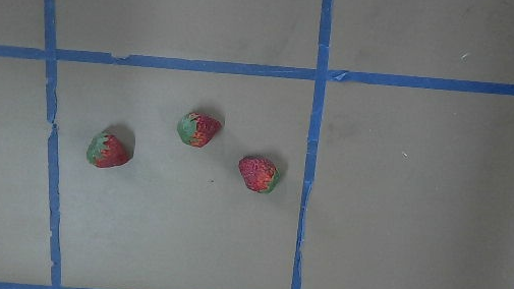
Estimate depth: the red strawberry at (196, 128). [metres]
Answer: 0.41
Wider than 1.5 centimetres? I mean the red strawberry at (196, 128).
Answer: yes
